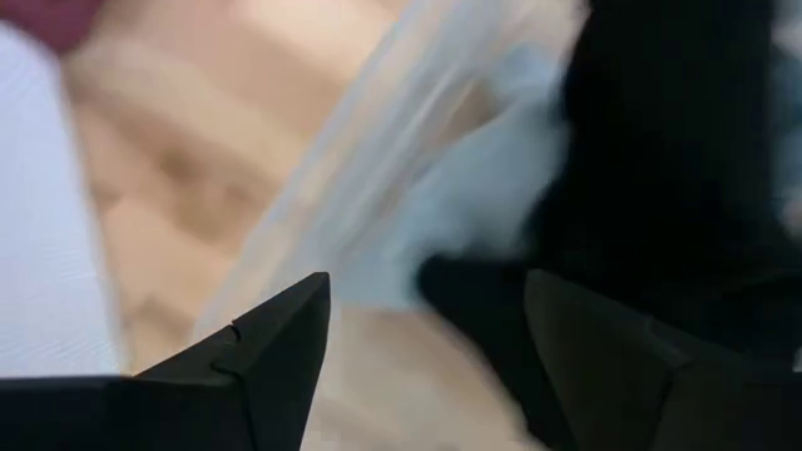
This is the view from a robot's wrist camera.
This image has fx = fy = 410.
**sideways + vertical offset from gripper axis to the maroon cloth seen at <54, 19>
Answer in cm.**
left by 20.4 cm, up by 8.4 cm

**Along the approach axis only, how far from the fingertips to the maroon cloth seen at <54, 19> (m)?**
0.157 m

